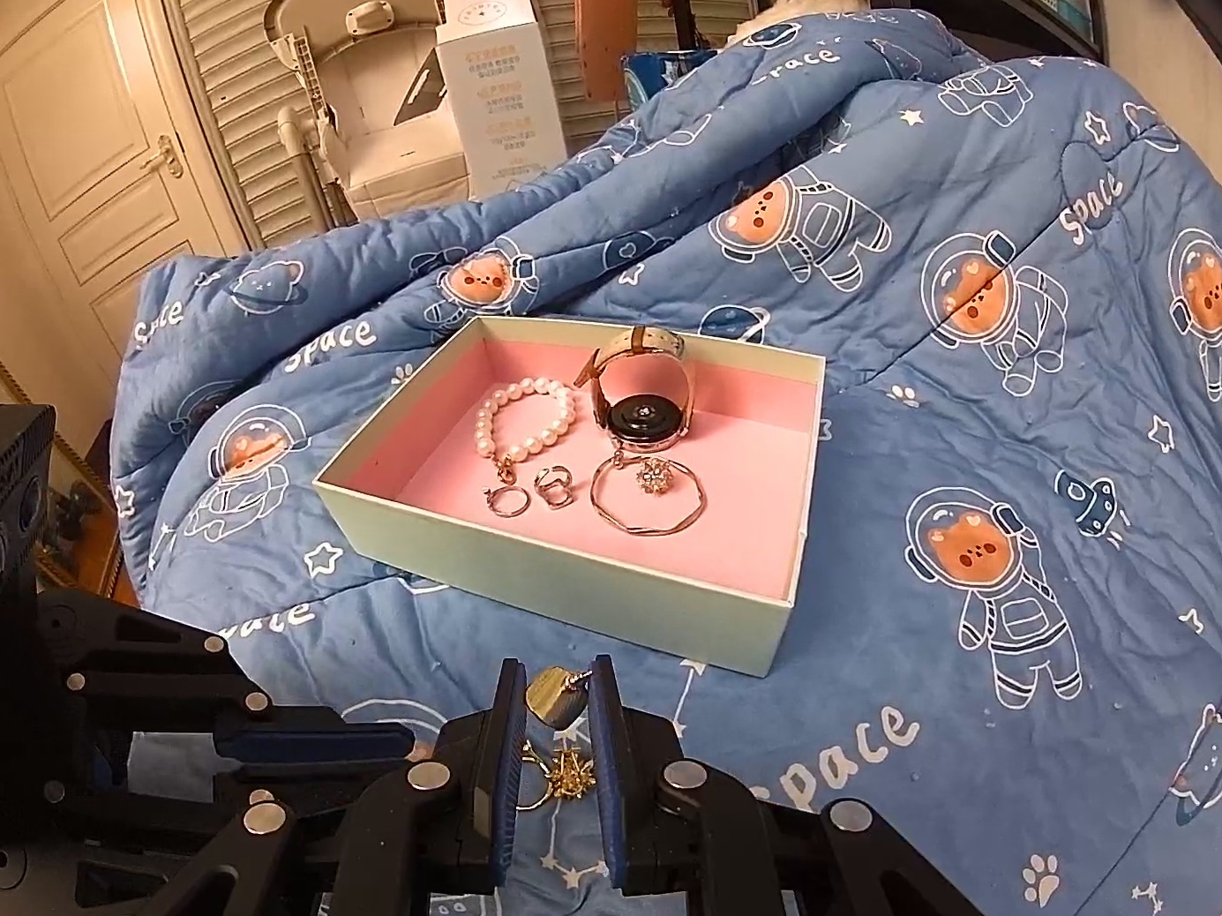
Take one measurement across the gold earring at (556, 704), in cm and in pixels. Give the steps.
True size ≈ 1.4 cm
Opposite edges: (554, 730), (559, 667)
Size in pixels = √((559 - 554)² + (730 - 667)²) = 63 px
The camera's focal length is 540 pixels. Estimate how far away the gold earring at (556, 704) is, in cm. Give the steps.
Depth = focal length × true size / size in pixels = 540 × 1.4 / 63 = 12.0 cm
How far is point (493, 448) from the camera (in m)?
0.283
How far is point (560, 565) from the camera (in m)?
0.181
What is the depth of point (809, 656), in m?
0.185
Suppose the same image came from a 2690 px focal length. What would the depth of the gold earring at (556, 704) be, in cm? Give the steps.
Depth = focal length × true size / size in pixels = 2690 × 1.4 / 63 = 59.8 cm
